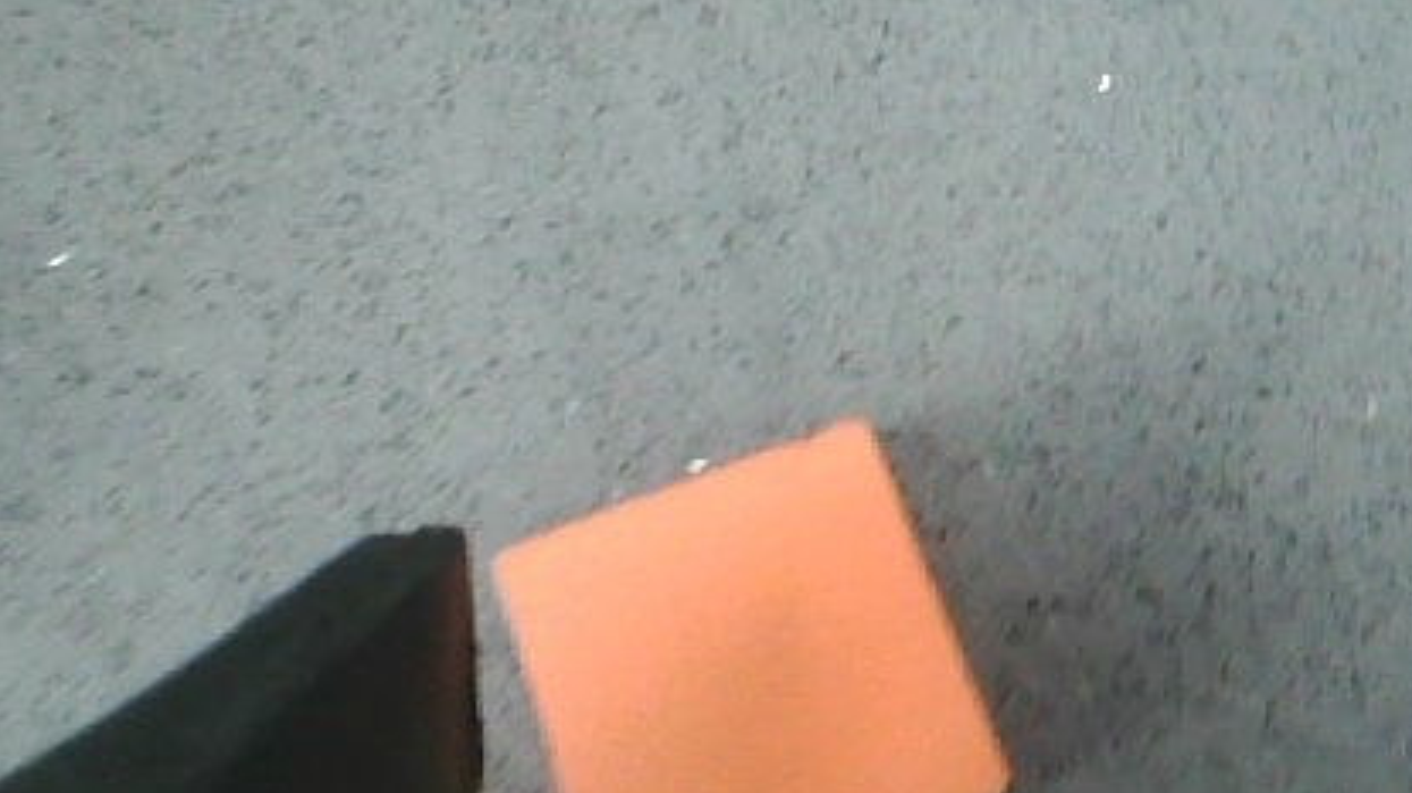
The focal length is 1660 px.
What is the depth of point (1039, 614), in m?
0.313
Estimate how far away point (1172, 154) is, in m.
0.364
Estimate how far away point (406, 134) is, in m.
0.352
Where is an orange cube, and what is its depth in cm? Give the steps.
Location: (760, 709)
Edge pixels: (556, 780), (950, 628)
Apparent size = sqrt((950 - 556)^2 + (780 - 628)^2) = 422 px
Real size ≈ 6.0 cm
Depth = focal length * real size / apparent size = 1660 * 6.0 / 422 = 23.6 cm
